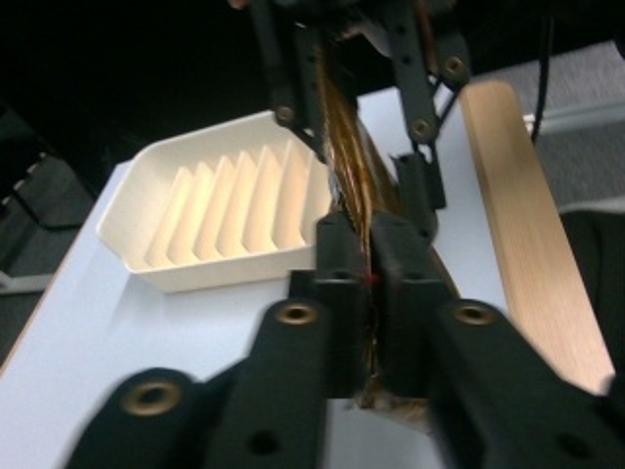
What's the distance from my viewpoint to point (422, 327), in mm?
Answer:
75 mm.
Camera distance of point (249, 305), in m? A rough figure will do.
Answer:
0.38 m.
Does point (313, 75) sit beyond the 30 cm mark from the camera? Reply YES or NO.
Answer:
NO.
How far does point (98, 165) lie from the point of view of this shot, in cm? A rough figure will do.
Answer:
138 cm.
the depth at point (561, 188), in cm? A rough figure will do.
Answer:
111 cm.
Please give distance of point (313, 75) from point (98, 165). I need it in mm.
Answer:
1416 mm.
